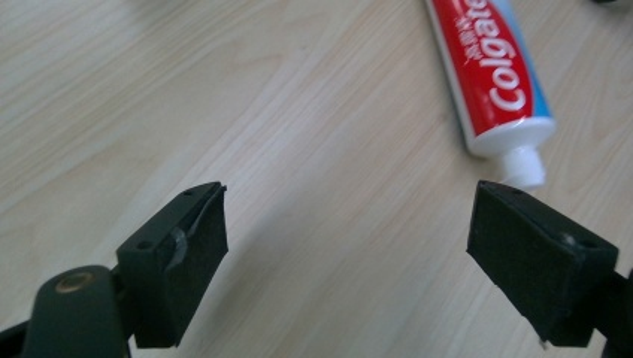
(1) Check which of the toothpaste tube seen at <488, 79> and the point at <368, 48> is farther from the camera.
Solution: the point at <368, 48>
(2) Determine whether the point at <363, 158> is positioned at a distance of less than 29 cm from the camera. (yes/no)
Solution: yes
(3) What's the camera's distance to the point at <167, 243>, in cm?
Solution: approx. 6.7 cm
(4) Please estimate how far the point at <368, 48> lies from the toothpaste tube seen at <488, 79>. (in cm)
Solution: approx. 6.6 cm
